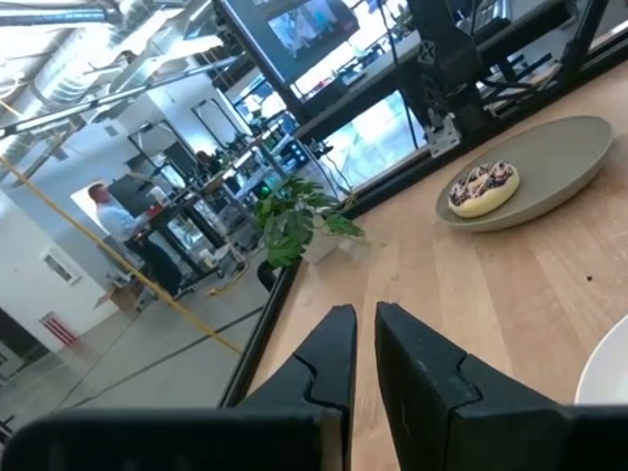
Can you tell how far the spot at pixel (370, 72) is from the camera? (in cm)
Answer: 106.5 centimeters.
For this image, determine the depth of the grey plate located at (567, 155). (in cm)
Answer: 44.0 centimeters.
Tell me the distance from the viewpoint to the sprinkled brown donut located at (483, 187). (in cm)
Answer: 45.7 centimeters.
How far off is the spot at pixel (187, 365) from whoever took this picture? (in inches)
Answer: 105.2 inches.
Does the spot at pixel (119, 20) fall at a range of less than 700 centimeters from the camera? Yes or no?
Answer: Yes.
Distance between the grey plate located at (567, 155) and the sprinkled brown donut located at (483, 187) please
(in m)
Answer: 0.091 meters.
